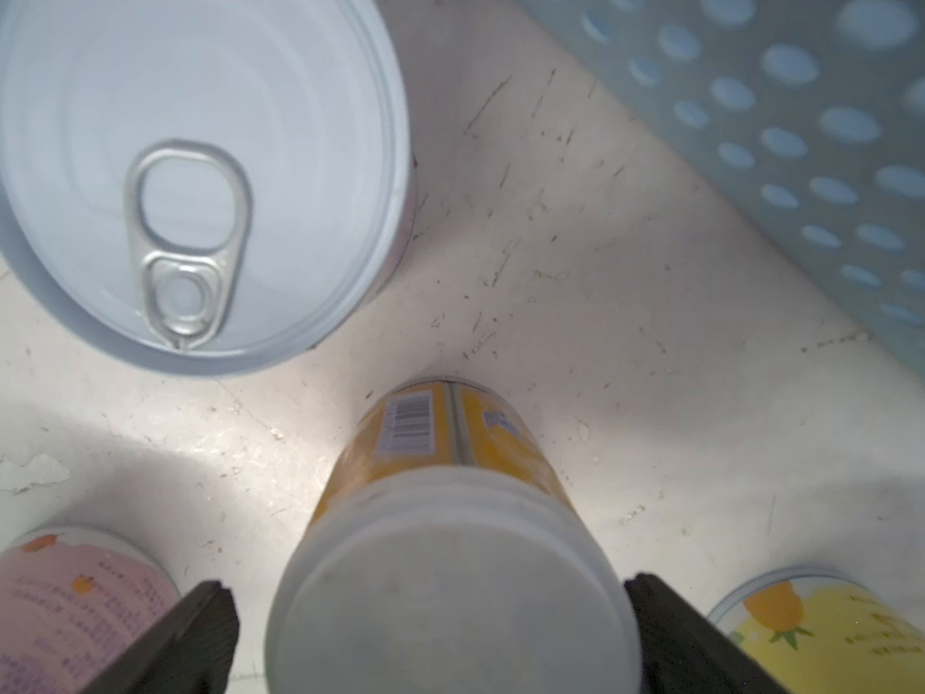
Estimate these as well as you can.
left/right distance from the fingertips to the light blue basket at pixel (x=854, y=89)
2.9 inches to the right

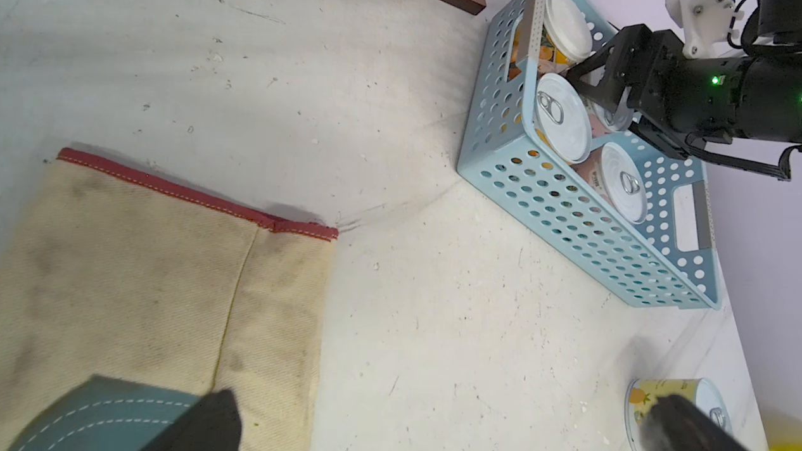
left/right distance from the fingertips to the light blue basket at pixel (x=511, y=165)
1.8 inches to the right

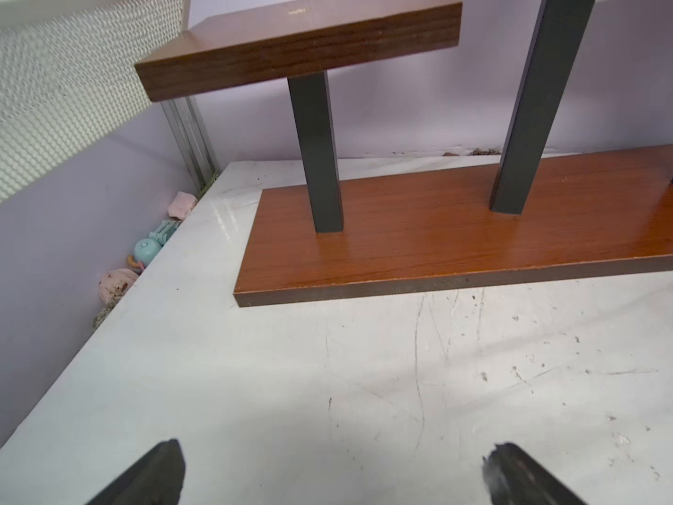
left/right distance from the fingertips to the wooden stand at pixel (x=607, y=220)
8.6 inches to the right

